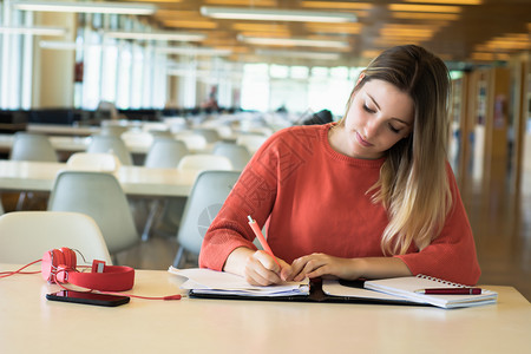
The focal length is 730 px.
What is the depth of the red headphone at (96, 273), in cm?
143.1
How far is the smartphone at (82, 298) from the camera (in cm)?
132.4
